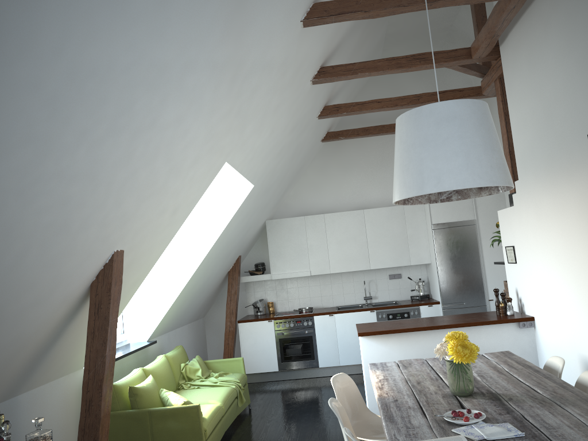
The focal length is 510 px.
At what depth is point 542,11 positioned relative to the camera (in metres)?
3.96

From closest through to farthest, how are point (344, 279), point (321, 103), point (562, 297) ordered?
1. point (562, 297)
2. point (321, 103)
3. point (344, 279)

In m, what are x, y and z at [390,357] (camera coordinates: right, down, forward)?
(0.94, 1.34, 5.00)

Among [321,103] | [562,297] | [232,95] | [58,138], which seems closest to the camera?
[58,138]

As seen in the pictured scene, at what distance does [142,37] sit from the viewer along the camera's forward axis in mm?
2278

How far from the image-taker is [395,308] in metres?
7.26

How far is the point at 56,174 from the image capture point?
7.65 feet

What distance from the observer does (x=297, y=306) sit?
26.6 ft

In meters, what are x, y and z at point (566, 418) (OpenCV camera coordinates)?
(1.30, 0.94, 2.42)

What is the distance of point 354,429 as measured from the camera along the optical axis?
3629mm

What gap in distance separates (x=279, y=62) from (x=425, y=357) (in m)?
3.08

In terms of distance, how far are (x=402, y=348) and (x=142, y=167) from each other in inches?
125

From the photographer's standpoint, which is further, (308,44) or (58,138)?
(308,44)

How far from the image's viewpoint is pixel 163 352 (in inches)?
247

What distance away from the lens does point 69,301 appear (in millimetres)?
3294

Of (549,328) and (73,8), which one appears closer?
(73,8)

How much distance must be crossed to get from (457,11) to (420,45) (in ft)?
3.37

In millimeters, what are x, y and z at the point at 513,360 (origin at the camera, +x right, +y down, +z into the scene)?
(1598, 1024, 3715)

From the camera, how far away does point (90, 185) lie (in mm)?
2653

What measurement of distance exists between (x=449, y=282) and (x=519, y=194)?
8.38ft

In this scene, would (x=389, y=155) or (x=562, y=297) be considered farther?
(x=389, y=155)

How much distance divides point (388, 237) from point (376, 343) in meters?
2.84

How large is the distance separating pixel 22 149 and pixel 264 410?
4.69 m
